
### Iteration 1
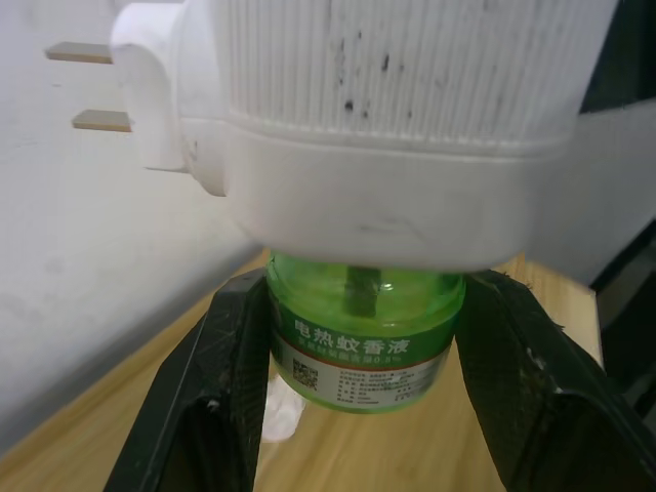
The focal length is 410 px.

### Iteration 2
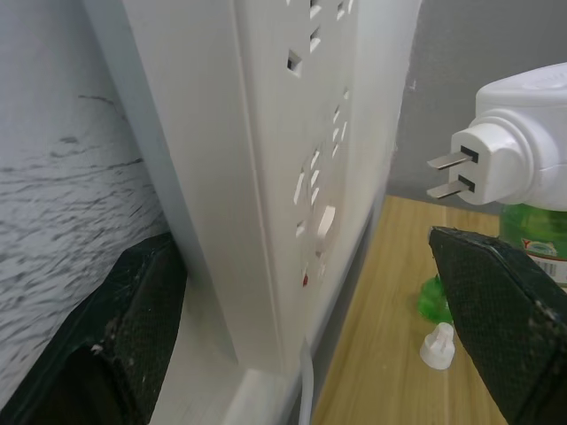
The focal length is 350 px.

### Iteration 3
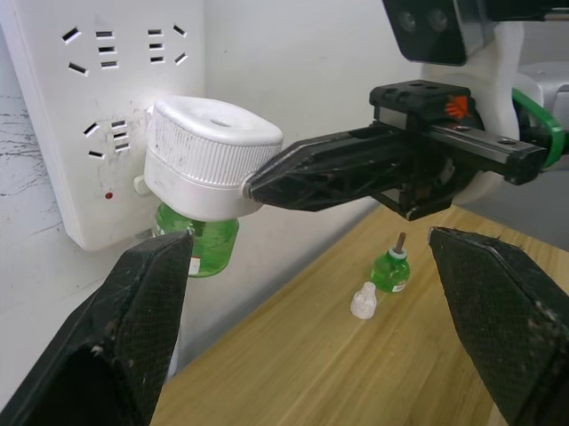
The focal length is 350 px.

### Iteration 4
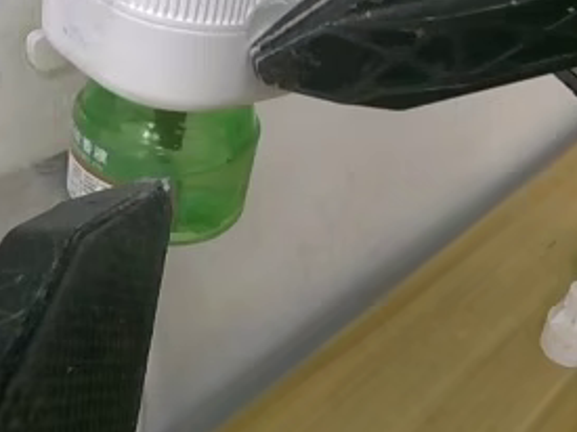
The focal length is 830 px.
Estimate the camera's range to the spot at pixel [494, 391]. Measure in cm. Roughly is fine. 37 cm
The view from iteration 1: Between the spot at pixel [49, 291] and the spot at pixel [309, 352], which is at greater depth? the spot at pixel [49, 291]
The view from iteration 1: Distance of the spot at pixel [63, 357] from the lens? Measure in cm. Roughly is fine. 21 cm
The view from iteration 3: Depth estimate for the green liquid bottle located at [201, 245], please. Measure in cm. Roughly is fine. 17 cm
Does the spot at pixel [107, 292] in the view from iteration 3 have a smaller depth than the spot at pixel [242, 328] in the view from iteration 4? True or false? true
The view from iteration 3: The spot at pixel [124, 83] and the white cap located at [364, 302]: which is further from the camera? the white cap located at [364, 302]
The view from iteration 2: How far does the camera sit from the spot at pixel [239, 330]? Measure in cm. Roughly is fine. 10 cm
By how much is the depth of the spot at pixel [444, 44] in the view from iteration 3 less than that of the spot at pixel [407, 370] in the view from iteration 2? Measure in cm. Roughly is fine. 17 cm
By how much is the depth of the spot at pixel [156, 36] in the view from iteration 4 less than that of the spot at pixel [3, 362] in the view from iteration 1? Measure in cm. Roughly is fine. 3 cm
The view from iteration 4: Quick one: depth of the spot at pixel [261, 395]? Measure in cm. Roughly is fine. 38 cm
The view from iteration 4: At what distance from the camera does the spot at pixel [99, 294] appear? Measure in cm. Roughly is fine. 8 cm
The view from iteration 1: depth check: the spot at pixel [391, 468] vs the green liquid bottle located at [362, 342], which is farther the spot at pixel [391, 468]
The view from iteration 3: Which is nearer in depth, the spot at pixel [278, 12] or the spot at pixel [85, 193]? the spot at pixel [85, 193]
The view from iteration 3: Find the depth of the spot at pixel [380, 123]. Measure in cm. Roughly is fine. 16 cm
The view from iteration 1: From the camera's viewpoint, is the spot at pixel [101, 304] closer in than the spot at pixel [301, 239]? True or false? false
